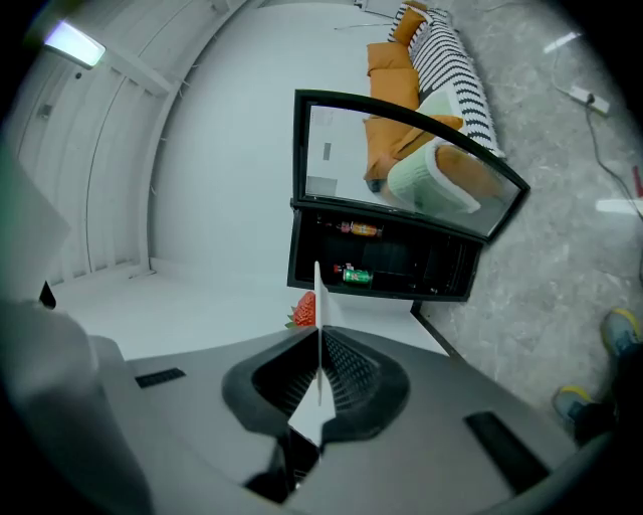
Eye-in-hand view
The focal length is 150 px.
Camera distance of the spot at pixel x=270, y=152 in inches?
40.2 inches

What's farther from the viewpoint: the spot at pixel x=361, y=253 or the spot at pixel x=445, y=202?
The spot at pixel x=361, y=253

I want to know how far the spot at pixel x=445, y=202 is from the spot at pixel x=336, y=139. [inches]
22.1 inches

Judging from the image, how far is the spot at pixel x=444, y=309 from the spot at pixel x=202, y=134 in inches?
98.7 inches

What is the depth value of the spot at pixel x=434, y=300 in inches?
25.9 inches

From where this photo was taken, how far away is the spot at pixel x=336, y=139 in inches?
16.0 inches

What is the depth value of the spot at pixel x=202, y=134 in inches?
38.7 inches

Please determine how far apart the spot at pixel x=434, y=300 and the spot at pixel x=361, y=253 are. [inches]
18.9 inches

